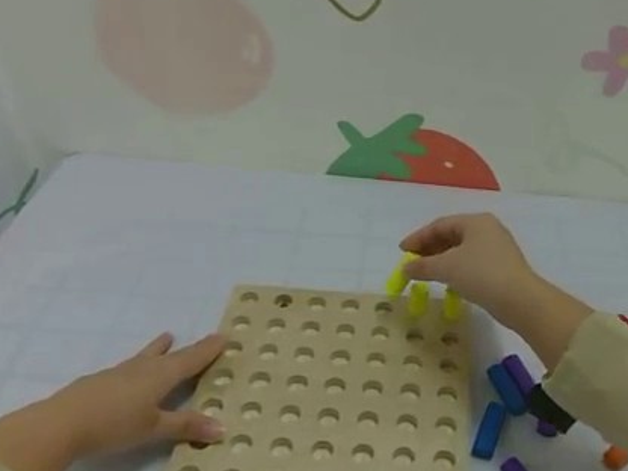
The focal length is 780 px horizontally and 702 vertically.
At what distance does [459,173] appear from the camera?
2.419 feet

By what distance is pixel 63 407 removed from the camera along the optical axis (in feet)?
1.58

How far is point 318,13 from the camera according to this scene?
2.096 feet

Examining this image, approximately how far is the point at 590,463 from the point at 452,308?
15.5 centimetres

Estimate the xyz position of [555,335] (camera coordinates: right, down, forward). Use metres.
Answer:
(0.147, 0.068, 0.465)

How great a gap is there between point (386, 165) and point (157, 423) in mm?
351

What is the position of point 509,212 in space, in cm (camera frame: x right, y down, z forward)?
(19.2, -2.4, 74.0)

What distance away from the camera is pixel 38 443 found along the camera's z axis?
0.47 meters

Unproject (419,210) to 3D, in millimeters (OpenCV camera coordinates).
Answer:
(101, -27, 732)

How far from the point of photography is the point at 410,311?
0.60 metres

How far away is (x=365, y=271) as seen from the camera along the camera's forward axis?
0.67 m

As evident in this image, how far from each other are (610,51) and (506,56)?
8.8 cm

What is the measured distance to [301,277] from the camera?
66.7 cm

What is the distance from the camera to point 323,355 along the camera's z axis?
58.9 centimetres

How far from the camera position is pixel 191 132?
769 mm
